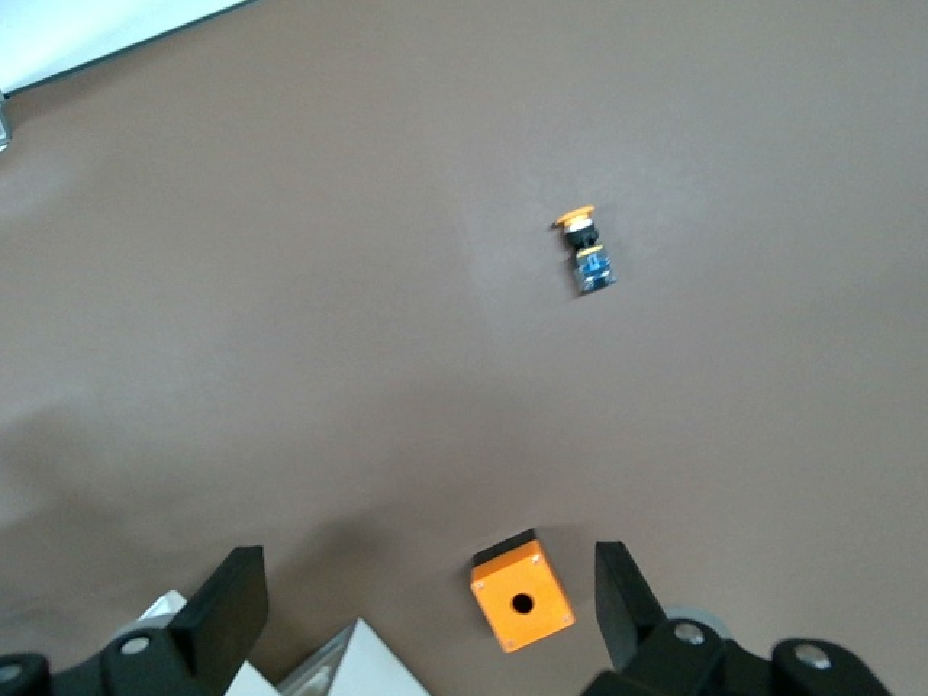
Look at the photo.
Question: What offset, measured in the gripper's frame, separates the fingertips from the orange box at (519,595), in metres?
Answer: About 0.065 meters to the right, 0.218 meters down and 0.351 meters forward.

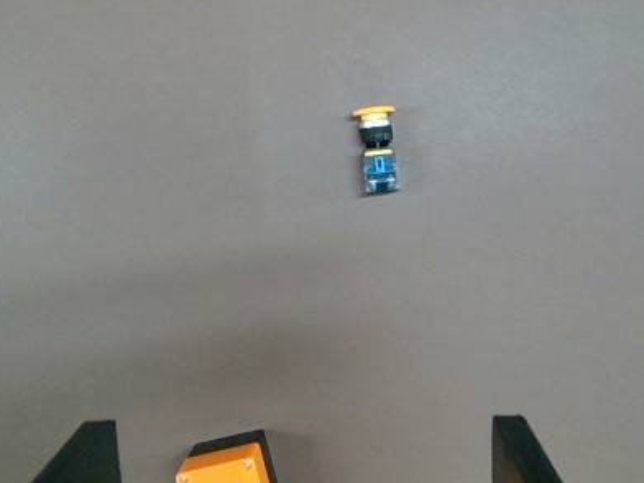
Question: What offset, measured in the gripper's frame, separates the fingertips from the orange box at (229,482), in metres?
Answer: About 0.089 meters to the left, 0.231 meters down and 0.364 meters forward.

